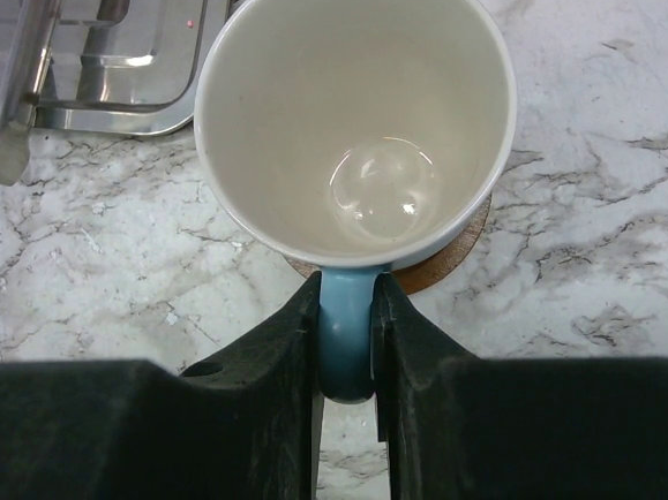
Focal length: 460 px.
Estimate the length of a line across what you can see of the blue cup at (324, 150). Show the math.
Real size ≈ 7.6 cm
Opposite edges: (199, 77), (461, 230)
Apparent size = √((461 - 199)² + (230 - 77)²) = 303 px
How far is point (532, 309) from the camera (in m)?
0.209
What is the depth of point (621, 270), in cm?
20.6
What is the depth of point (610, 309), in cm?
20.5
